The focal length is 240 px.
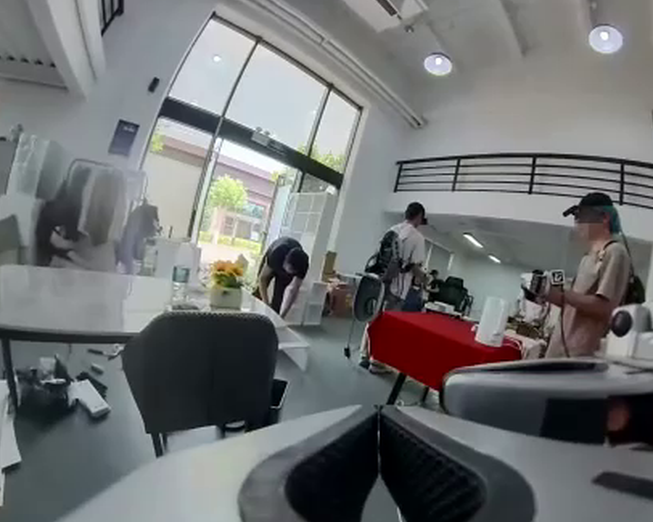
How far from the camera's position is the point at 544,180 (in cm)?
295.5

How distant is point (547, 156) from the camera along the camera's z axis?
2.89 m

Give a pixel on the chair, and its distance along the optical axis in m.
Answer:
(201, 370), 0.583 m

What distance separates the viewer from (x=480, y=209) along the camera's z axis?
3.77 meters

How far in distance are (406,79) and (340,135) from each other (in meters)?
2.27

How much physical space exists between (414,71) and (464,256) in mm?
5287

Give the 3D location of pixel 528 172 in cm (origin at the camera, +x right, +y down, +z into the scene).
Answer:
(336.9, -163.1, 317.4)

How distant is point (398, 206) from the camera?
524.8cm

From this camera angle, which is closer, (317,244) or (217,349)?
(217,349)

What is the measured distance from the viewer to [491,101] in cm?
380.1

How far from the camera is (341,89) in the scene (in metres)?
4.59

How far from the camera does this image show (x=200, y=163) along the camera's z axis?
144.03 inches

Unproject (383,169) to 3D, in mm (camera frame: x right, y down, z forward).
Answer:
(1255, -2132, 5307)

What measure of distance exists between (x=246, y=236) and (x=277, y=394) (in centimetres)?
353.4

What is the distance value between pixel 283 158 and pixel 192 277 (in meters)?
3.87

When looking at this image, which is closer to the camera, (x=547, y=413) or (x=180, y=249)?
(x=547, y=413)

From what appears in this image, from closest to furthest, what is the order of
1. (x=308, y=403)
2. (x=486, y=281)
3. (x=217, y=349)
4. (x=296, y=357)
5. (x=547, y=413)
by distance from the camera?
(x=547, y=413)
(x=217, y=349)
(x=308, y=403)
(x=296, y=357)
(x=486, y=281)

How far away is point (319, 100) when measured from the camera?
4.54m
